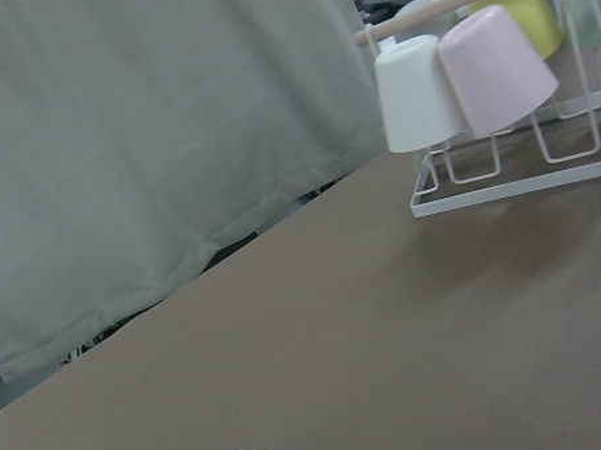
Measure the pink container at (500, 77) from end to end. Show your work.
Real size: about 9.2 cm
Edge pixels: (459, 23), (522, 116)
Apparent size = sqrt((522 - 459)^2 + (116 - 23)^2) = 112 px
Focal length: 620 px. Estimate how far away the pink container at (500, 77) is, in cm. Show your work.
Depth = focal length * real size / apparent size = 620 * 9.2 / 112 = 50.9 cm
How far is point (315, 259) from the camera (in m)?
0.672
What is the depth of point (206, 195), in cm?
131.9
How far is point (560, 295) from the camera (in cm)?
46.1
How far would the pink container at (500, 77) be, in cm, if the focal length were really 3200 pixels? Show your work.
Depth = focal length * real size / apparent size = 3200 * 9.2 / 112 = 262.9 cm
